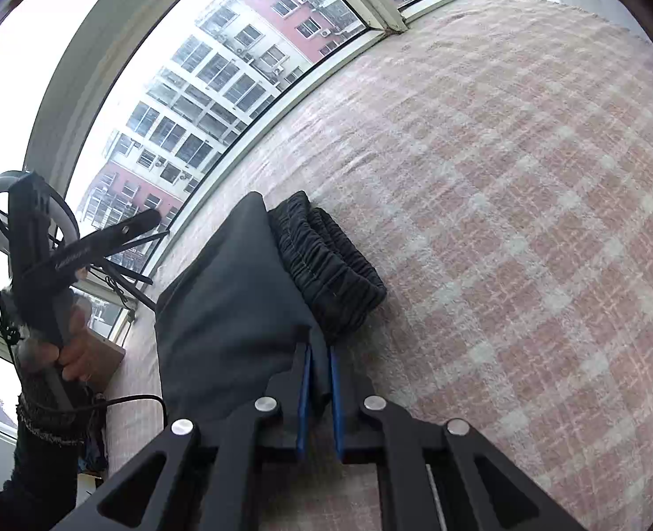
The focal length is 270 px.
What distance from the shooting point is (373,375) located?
15.5cm

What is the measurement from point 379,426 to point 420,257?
4.76 inches

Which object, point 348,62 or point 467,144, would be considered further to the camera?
point 348,62

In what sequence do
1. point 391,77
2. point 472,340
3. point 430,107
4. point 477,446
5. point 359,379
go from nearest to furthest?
1. point 477,446
2. point 359,379
3. point 472,340
4. point 430,107
5. point 391,77

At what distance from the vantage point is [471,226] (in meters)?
0.153

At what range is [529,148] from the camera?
0.139 metres

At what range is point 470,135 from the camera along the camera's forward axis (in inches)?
6.93

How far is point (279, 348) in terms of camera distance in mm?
155

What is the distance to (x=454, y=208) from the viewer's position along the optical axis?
166 millimetres

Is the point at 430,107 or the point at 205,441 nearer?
the point at 205,441

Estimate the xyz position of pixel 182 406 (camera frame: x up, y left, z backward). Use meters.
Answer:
(-0.117, 0.121, -0.183)

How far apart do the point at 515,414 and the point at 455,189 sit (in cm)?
14.6

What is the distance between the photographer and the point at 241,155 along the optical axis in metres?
0.466

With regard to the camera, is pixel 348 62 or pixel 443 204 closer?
pixel 443 204

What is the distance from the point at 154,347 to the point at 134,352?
0.612 ft

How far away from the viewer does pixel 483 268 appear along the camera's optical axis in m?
0.138

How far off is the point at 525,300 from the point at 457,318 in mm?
41

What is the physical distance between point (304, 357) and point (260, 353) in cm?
6.0

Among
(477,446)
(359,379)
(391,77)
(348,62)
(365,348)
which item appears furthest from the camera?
(348,62)

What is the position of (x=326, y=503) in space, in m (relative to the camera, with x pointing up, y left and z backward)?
(-0.156, -0.001, -0.127)

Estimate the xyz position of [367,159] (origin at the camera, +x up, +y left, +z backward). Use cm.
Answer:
(10.0, -3.9, -24.2)

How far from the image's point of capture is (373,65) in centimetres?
32.5

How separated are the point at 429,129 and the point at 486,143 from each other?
0.058m
